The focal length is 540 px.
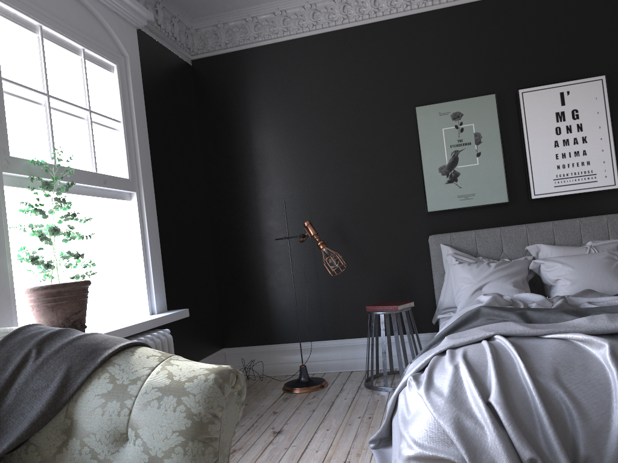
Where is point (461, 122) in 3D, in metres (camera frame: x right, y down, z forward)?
(1.49, -1.17, 5.22)

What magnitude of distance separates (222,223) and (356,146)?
1669 millimetres

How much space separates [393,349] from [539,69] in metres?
3.06

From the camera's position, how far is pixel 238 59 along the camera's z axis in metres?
5.79

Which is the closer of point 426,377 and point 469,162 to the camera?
point 426,377

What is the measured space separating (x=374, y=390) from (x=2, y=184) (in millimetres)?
3272

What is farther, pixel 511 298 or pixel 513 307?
pixel 511 298

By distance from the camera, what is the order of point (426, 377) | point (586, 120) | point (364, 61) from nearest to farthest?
point (426, 377)
point (586, 120)
point (364, 61)

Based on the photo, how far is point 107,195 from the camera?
3976 mm

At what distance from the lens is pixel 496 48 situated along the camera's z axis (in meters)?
5.19

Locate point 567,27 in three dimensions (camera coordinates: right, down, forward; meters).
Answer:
(2.43, -2.03, 5.05)

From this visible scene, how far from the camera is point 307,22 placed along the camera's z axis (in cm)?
555

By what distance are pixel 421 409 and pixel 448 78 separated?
364 cm

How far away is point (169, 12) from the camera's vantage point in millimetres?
5371

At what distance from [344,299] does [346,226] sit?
29.8 inches

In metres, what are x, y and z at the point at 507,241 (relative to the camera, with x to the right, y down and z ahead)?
(1.86, -0.01, 5.03)

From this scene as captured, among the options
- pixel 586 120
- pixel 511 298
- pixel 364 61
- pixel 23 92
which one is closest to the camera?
pixel 23 92

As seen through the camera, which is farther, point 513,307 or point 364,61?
point 364,61

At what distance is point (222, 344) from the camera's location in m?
5.85

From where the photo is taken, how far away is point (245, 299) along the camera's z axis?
579cm

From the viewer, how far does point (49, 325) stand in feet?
9.97

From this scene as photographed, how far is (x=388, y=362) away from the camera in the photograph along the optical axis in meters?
5.41

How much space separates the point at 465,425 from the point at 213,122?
4.37 meters
